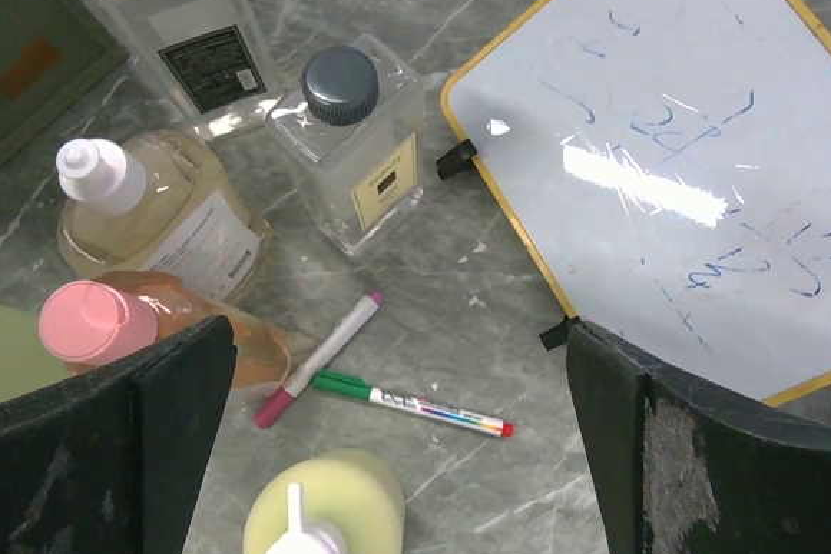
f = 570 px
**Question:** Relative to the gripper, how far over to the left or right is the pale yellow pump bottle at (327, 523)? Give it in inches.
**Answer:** Left 1.5 inches.

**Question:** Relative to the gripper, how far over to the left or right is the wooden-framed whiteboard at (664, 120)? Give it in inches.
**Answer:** Right 6.1 inches.

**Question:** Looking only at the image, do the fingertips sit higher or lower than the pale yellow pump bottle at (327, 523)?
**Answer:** Higher.

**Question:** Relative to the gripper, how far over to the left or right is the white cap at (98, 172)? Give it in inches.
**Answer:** Left 5.3 inches.

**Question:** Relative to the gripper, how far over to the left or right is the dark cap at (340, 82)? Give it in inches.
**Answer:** Left 1.4 inches.

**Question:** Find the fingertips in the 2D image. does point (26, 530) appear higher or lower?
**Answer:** Lower.

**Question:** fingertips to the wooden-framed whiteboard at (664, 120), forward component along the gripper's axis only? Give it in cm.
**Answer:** Roughly 21.0 centimetres.

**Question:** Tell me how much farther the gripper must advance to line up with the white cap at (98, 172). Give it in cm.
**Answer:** Roughly 9.7 centimetres.

